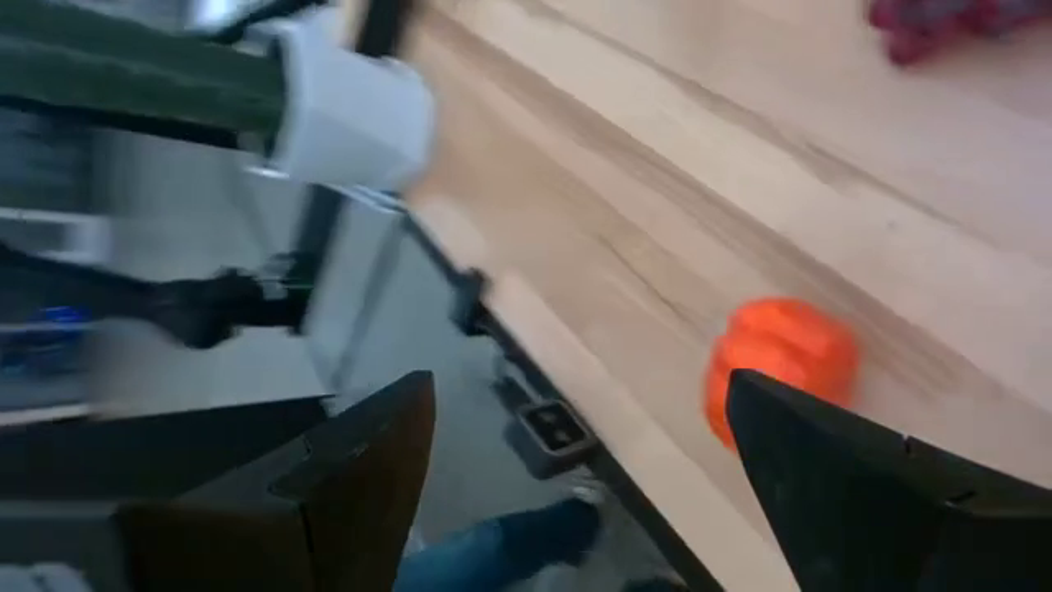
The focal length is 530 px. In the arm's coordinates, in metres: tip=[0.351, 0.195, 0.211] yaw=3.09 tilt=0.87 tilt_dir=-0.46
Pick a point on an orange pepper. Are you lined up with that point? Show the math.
Orange pepper: pixel (783, 339)
Where the gripper would land if lowered straight down: (850, 328)
Offset right in the image ≈ -0.019 m
Offset up in the image ≈ -0.005 m
Image right, in the arm's axes = (cos(yaw), sin(yaw)) = (cos(3.09), sin(3.09)) = (-0.999, 0.052)
Image up, in the arm's axes = (-sin(yaw), cos(yaw)) = (-0.052, -0.999)
Move = offset right × image right + offset up × image up = -0.019 × (-0.999, 0.052) + (-0.005) × (-0.052, -0.999) = (0.019, 0.004) m
New position = tip + move = (0.351, 0.195) + (0.019, 0.004) = (0.370, 0.199) m
Length of the move = √(0.019² + 0.004²) = 0.019 m
Lined up (within 0.02 m)? 0.019 < 0.02, so yes
